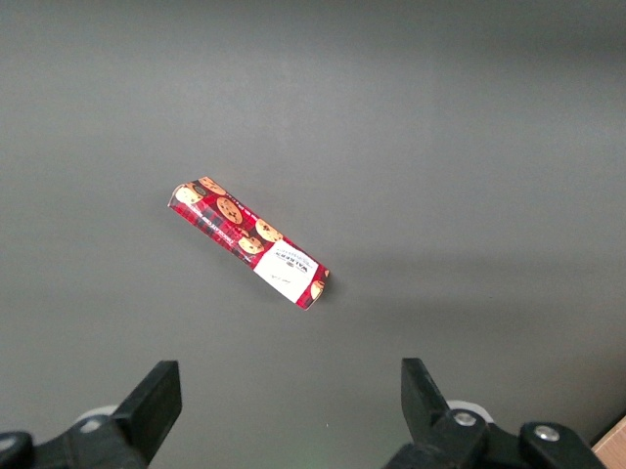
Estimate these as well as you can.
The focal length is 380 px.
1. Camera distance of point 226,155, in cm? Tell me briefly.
Measured from the camera, point 226,155 is 53.9 cm away.
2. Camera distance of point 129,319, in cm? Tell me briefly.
Measured from the camera, point 129,319 is 59.2 cm away.
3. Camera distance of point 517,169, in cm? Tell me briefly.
Measured from the camera, point 517,169 is 54.1 cm away.
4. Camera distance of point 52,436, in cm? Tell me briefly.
Measured from the camera, point 52,436 is 69.0 cm away.
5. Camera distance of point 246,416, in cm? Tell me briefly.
Measured from the camera, point 246,416 is 63.6 cm away.
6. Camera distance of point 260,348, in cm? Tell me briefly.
Measured from the camera, point 260,348 is 60.4 cm away.
